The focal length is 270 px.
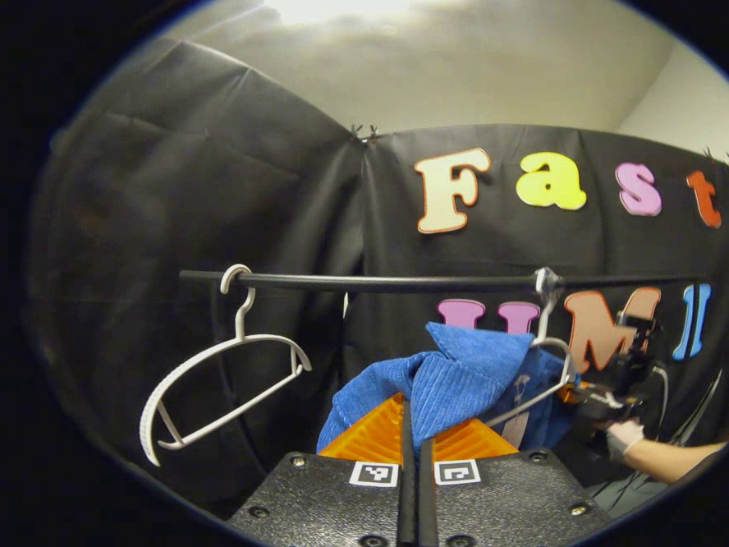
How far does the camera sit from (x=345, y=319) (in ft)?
2.974

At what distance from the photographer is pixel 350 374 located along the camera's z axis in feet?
2.909

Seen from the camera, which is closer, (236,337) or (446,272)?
(236,337)

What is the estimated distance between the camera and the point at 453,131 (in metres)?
0.796

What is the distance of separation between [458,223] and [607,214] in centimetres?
47.7

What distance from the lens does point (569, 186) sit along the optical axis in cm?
56.0

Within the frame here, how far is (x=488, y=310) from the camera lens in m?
0.678

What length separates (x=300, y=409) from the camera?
2.179ft

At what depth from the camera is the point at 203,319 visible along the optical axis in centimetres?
45.8

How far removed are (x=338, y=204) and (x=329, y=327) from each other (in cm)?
45.8

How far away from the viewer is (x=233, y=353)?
1.698 feet

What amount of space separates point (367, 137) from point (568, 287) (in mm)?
1084

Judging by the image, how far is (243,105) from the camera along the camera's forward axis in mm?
500

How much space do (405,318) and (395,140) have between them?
2.566ft

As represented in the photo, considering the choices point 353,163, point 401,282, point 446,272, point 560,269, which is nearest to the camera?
point 401,282

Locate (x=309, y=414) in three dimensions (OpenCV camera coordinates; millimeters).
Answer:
(-189, 483, 690)

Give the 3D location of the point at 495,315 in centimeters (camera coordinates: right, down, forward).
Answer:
(36.6, 13.9, 66.6)

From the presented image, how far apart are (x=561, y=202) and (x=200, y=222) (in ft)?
3.005

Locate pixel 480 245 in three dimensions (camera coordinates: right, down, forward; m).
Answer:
(0.333, -0.091, 0.698)

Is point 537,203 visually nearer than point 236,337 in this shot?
No

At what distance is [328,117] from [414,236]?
606mm

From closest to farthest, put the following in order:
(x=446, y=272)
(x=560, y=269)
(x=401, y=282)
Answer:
(x=401, y=282) → (x=560, y=269) → (x=446, y=272)

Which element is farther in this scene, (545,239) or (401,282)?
(545,239)
